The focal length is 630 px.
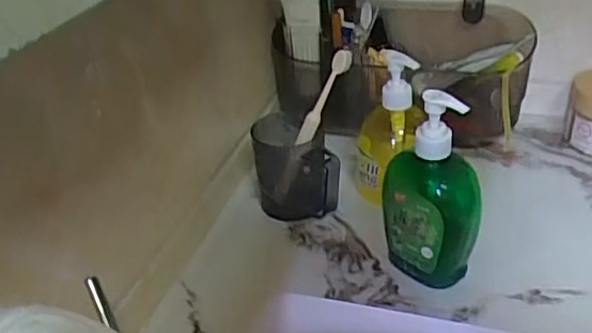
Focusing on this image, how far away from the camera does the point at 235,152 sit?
2.420 feet

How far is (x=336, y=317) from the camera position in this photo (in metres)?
0.595

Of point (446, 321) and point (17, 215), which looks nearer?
point (446, 321)

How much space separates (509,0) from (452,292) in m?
0.396

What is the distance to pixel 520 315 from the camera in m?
0.560

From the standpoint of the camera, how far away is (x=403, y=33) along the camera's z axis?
89.4 centimetres

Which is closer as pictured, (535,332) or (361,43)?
(535,332)

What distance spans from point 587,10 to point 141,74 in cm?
54.6

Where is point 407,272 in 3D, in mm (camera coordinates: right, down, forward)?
(108, 102, 603)

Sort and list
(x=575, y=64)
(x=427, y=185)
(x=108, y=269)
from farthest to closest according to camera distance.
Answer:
(x=575, y=64) → (x=108, y=269) → (x=427, y=185)

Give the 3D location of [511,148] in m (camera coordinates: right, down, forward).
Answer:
(0.270, -0.022, 0.784)

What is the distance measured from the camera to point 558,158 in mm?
760

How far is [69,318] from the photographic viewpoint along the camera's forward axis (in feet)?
1.062

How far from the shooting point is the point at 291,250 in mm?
652

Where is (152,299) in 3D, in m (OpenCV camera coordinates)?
(-0.135, 0.125, 0.587)

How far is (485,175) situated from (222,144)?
0.312m

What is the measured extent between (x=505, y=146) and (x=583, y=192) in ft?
0.383

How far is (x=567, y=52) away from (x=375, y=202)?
34.0 cm

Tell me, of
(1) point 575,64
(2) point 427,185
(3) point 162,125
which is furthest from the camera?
(1) point 575,64

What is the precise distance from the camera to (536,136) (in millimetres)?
807

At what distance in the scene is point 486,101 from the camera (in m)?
0.780

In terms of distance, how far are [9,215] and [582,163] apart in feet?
2.184

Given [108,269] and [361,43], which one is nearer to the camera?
[108,269]
